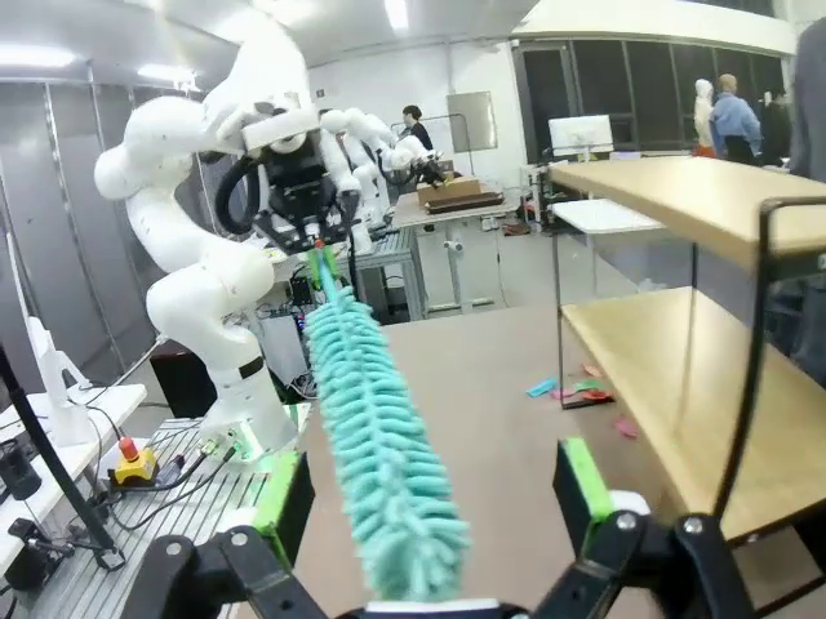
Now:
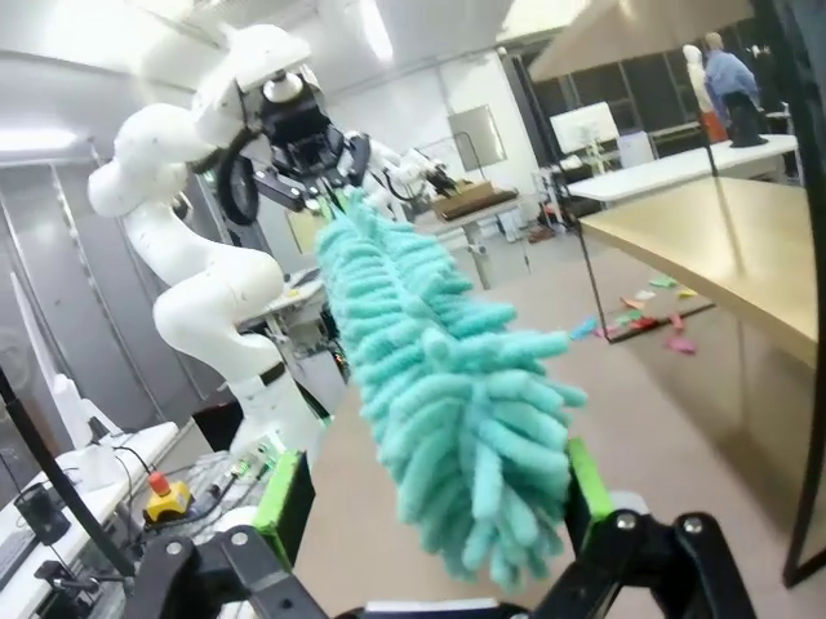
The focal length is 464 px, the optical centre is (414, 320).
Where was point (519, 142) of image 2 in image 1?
[513, 134]
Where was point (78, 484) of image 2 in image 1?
[48, 435]
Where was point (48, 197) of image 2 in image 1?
[36, 115]
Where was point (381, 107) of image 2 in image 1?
[384, 74]
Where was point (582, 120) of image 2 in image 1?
[580, 128]
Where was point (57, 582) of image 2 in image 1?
[32, 542]
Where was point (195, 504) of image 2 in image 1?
[161, 473]
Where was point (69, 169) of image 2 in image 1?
[62, 89]
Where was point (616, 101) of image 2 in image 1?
[618, 113]
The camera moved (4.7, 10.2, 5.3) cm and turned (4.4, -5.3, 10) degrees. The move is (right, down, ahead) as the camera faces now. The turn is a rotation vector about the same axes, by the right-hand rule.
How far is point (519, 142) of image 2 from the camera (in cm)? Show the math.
In image 1: (513, 134)
Lens distortion: too large to triangulate
Depth ≈ 603.0 cm
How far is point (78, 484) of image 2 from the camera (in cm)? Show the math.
In image 1: (48, 435)
Lens distortion: too large to triangulate
Depth ≈ 82.1 cm
